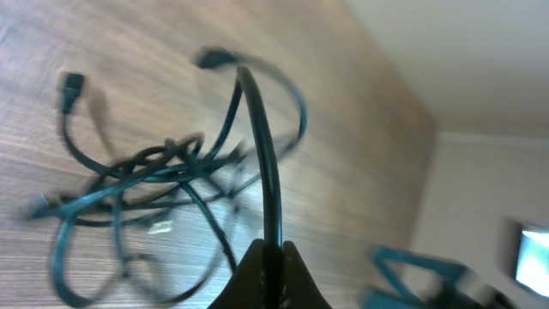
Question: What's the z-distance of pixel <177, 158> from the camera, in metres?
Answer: ~0.319m

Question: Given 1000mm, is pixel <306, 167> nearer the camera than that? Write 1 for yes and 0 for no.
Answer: 1

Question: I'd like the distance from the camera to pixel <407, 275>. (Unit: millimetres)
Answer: ~765mm

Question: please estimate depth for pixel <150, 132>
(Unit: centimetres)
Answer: ~29.6cm

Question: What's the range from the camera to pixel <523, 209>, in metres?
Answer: ~0.686m

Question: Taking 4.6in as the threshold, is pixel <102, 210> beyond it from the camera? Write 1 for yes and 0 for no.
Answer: 1

